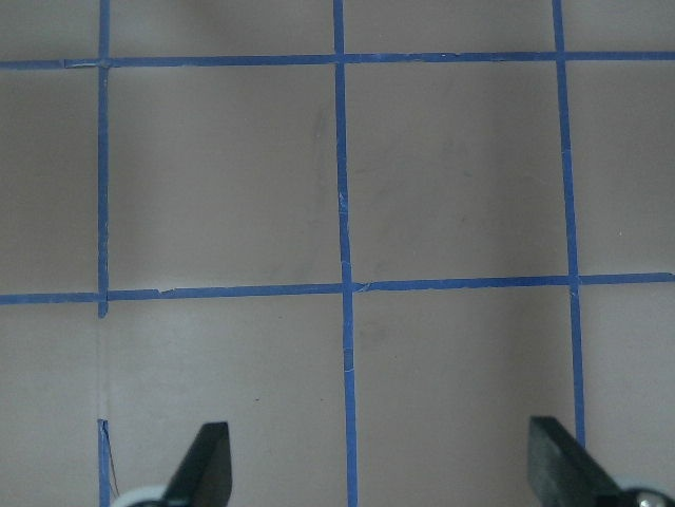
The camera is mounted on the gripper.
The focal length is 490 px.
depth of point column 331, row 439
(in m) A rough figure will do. 0.49 m
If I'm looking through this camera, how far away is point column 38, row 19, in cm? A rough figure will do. 50 cm
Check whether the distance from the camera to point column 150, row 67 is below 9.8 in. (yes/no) No
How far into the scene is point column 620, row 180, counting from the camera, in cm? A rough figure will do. 52 cm
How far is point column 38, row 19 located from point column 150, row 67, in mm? 126 mm
